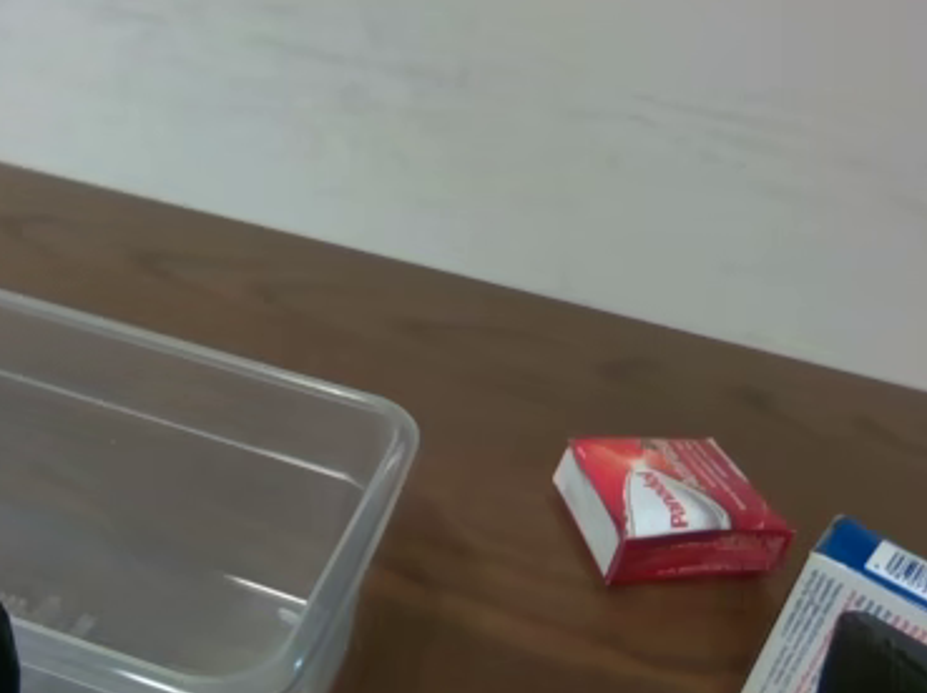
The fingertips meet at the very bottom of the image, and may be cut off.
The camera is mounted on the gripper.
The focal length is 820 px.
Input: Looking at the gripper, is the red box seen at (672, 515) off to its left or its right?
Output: Right.
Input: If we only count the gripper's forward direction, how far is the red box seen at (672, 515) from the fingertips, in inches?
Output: 8.8 in.
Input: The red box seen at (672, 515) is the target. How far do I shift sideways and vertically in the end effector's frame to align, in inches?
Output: Right 4.2 in, down 5.1 in.
